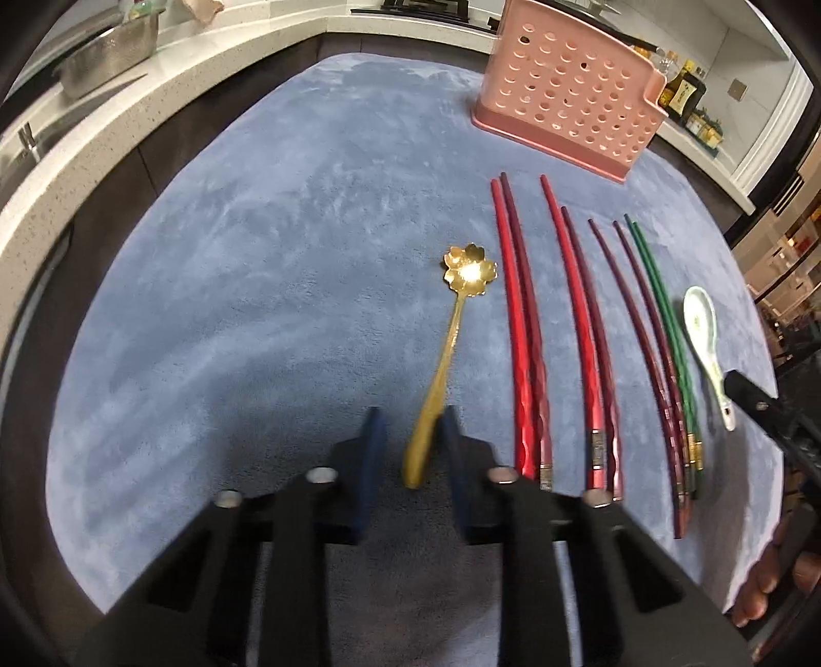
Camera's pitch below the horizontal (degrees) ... 63
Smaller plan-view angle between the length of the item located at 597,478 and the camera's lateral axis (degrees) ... 90
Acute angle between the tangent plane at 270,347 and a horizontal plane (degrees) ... 0
